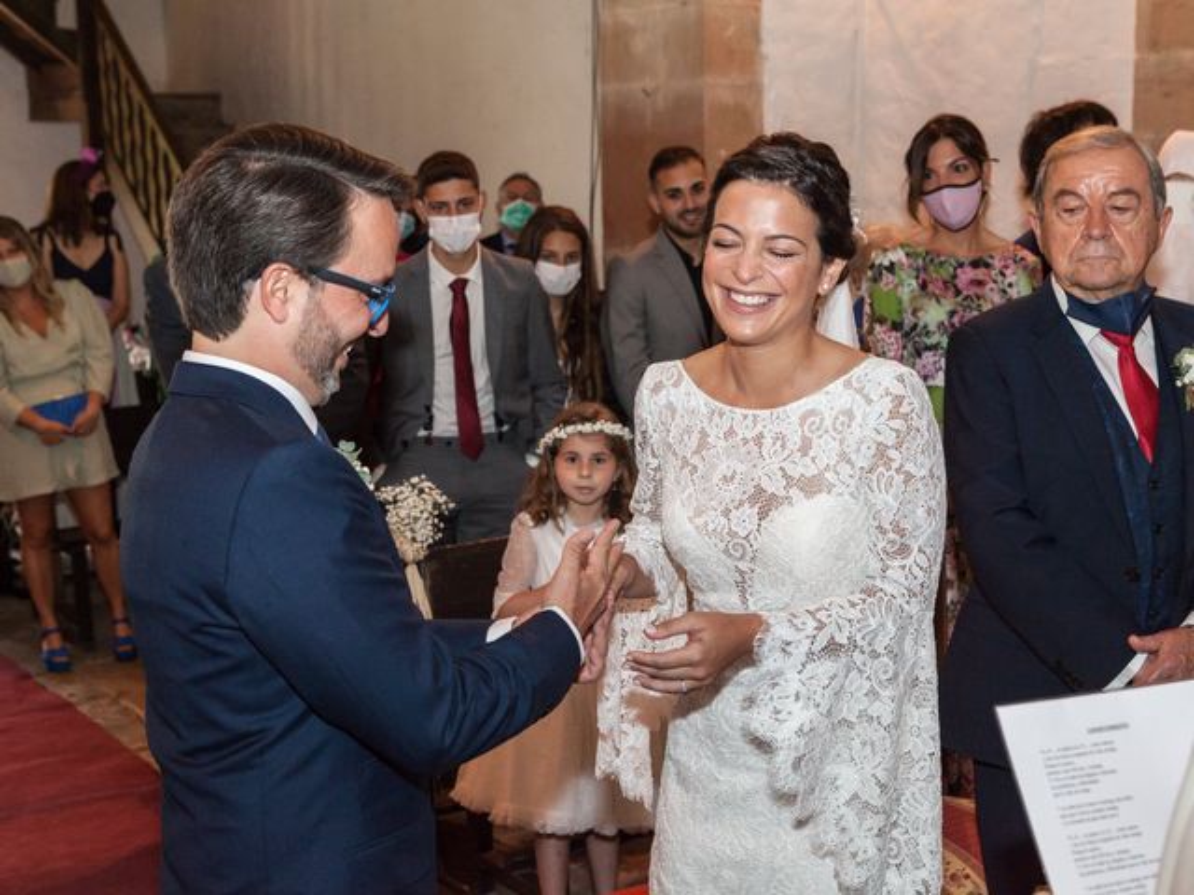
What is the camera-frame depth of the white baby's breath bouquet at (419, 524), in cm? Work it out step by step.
Edge pixels: (386, 485), (417, 563)
Actual size across the view: about 24.0 cm
Size in the image = sqrt((417 - 386)^2 + (563 - 485)^2) = 84 px
Focal length: about 1550 px
Depth = focal length * actual size / size in the image = 1550 * 24.0 / 84 = 442.9 cm
